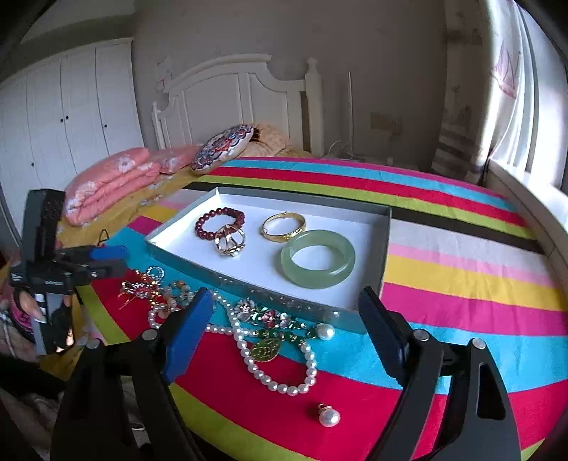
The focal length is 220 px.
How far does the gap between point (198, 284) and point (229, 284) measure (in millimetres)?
53

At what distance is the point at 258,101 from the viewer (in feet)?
3.83

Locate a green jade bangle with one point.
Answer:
(317, 258)

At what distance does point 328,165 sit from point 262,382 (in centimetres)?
50.3

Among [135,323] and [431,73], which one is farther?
[431,73]

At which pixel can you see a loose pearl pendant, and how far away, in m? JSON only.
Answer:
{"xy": [328, 417], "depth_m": 0.104}

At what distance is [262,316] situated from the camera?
18.1cm

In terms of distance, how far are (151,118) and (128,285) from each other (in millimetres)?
2255

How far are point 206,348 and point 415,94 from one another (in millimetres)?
1243

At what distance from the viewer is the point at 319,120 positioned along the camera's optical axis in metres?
1.08

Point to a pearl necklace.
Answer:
[269,372]

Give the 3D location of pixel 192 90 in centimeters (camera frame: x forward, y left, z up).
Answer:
(128.3, 70.1, 109.1)

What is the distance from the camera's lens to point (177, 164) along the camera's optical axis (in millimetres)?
1293

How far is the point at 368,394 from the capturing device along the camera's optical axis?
0.12 meters

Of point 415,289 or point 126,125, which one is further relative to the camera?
point 126,125

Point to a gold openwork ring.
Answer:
[231,243]

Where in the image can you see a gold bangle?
(284, 227)

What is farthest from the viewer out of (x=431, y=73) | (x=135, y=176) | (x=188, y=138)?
(x=188, y=138)

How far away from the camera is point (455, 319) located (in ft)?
0.50

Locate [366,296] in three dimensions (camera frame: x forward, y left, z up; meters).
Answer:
(0.098, -0.039, -0.030)

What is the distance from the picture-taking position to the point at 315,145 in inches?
46.41

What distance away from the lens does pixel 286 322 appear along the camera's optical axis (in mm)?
178
